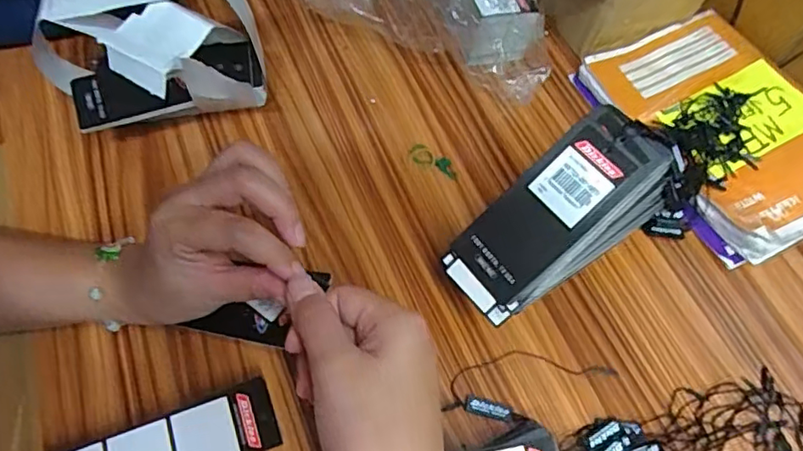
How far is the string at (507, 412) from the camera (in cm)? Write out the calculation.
Edges: (442, 411), (617, 372)
Real size ≈ 11.0 cm
Size in pixels = √((617 - 442)² + (411 - 372)²) = 179 px
Focal length ≈ 560 px
Depth = focal length · real size / size in pixels = 560 · 11.0 / 179 = 34.4 cm
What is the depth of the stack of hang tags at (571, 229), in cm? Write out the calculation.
Edges: (473, 304), (649, 137)
Real size ≈ 14.9 cm
Size in pixels = √((649 - 473)² + (304 - 137)²) = 243 px
Depth = focal length · real size / size in pixels = 560 · 14.9 / 243 = 34.3 cm
